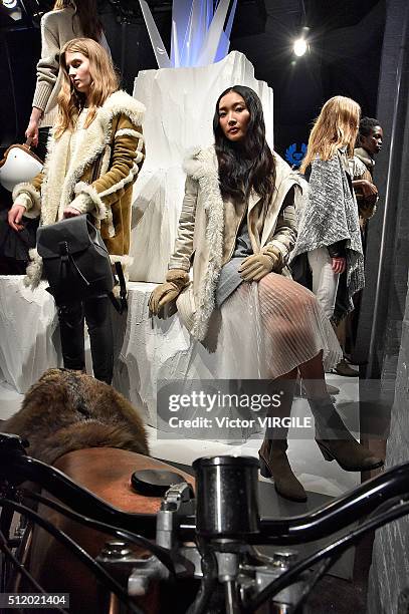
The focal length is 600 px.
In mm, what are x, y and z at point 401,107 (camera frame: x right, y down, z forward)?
(409, -414, 1236)

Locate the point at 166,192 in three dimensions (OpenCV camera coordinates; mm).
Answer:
(-98, -296, 1534)

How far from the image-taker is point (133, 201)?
160 cm

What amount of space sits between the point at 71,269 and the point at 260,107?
613 mm

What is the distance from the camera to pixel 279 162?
51.7 inches

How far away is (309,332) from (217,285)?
0.23 m

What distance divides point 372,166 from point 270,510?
764 mm

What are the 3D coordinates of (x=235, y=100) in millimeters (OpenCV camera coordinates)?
(71, -471, 1359)

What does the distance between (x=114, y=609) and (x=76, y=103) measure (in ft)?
4.52

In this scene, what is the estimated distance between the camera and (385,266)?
1.29 m

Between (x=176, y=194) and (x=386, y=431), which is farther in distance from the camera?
(x=176, y=194)

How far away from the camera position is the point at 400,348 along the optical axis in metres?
1.21

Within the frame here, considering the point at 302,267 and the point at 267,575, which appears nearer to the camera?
the point at 267,575

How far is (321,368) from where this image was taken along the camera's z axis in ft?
4.22

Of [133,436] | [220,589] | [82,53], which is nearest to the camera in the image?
[220,589]

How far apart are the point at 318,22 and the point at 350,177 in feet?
1.11

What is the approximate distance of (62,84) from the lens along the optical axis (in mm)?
1573

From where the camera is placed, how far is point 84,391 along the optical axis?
1.15 m

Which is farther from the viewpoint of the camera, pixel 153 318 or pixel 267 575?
pixel 153 318

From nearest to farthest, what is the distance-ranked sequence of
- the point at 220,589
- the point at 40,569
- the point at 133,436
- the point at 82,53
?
the point at 220,589 < the point at 40,569 < the point at 133,436 < the point at 82,53

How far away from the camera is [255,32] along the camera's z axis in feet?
4.38

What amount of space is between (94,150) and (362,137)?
711 millimetres

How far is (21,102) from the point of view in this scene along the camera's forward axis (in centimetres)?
157
